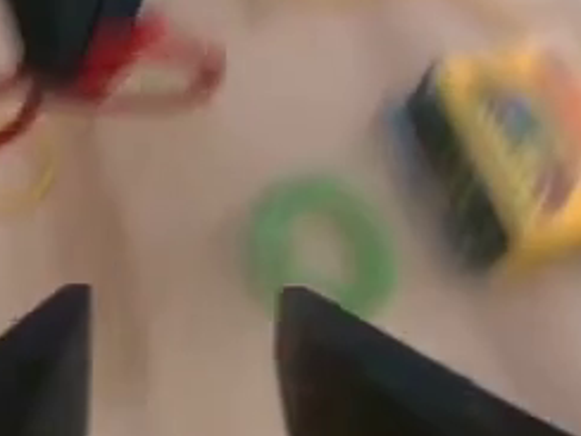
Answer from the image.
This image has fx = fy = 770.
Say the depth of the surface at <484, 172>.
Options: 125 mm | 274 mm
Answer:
274 mm
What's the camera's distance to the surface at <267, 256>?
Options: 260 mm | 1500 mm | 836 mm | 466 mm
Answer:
260 mm
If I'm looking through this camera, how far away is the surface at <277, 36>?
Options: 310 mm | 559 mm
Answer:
310 mm
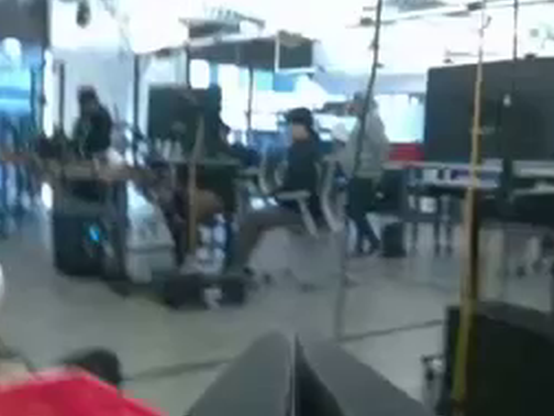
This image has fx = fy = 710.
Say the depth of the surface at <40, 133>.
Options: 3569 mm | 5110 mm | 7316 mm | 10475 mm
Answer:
5110 mm
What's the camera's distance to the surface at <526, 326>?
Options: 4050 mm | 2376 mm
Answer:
2376 mm
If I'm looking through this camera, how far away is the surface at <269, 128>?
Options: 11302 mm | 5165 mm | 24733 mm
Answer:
5165 mm
